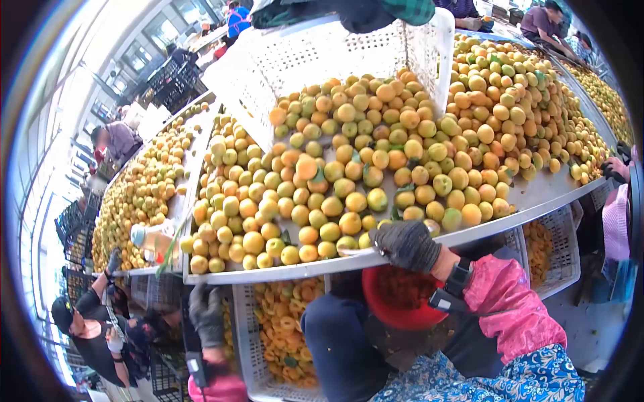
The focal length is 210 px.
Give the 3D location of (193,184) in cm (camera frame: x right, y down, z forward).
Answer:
(-48.9, -10.5, 61.9)

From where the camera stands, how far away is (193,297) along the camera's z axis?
13.46 inches

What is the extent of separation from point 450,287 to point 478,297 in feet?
0.188

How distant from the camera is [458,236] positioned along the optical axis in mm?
328

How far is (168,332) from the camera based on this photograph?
28.86 inches

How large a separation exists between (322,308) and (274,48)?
70.5 centimetres

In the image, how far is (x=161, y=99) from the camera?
4.900 ft

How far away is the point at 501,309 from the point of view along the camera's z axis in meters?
0.220

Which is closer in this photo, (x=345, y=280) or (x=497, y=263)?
(x=497, y=263)

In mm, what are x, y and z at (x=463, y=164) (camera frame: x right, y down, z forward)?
(311, -116, 399)

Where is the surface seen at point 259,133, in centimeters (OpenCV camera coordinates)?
(-19.7, -22.8, 53.1)

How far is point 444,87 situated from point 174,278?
165.7 cm

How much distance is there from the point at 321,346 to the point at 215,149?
0.606 meters

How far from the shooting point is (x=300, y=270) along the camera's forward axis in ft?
1.346

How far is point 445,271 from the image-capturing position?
0.303 m

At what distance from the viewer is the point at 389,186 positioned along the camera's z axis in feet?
1.586

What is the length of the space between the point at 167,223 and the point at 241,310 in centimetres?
44.6

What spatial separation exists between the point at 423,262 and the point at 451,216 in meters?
0.132

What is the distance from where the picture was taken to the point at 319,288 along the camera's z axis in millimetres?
615
